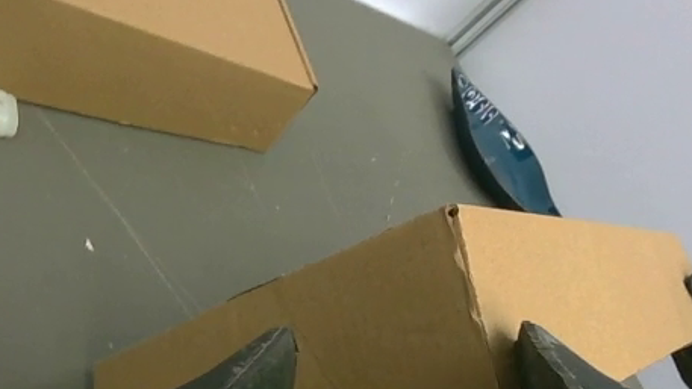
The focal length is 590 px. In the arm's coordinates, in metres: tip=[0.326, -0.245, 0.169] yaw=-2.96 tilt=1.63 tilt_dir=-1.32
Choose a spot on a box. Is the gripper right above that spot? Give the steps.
Box: pixel (126, 12)
Going straight down, the gripper lands at: (402, 340)
Gap right in the picture ≈ -0.104 m
Gap up in the picture ≈ 0.192 m
Picture right, in the arm's axes = (cos(yaw), sin(yaw)) = (cos(-2.96), sin(-2.96)) = (-0.984, -0.181)
Picture up, in the arm's axes = (-sin(yaw), cos(yaw)) = (0.181, -0.984)
Move = gap right * picture right + gap up * picture up = -0.104 * (-0.984, -0.181) + 0.192 * (0.181, -0.984) = (0.137, -0.170) m
Target = tip + move = (0.326, -0.245) + (0.137, -0.170) = (0.463, -0.415) m
Distance to move = sqrt(0.137^2 + (-0.170)^2) = 0.218 m
Lined up (within 0.02 m)? 0.218 >= 0.02, so no
